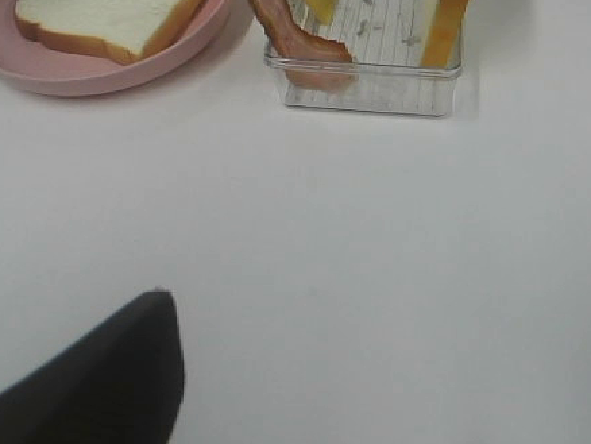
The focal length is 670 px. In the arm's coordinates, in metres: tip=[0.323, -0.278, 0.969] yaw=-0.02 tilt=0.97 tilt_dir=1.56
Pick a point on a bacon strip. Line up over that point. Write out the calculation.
Bacon strip: at (292, 42)
Spot straight below the gripper: below the image
Offset right in the image ≈ -0.063 m
Offset up in the image ≈ 0.279 m
Image right, in the arm's axes = (cos(yaw), sin(yaw)) = (cos(-0.02), sin(-0.02)) = (1.000, -0.020)
Image up, in the arm's axes = (-sin(yaw), cos(yaw)) = (0.020, 1.000)
Move = offset right × image right + offset up × image up = -0.063 × (1.000, -0.020) + 0.279 × (0.020, 1.000) = (-0.057, 0.280) m
Goal = tip + move = (0.323, -0.278) + (-0.057, 0.280) = (0.266, 0.002) m
Length of the move = √((-0.057)² + 0.280²) = 0.286 m
Lined up before moving (within 0.02 m)? 0.286 ≥ 0.02, so no
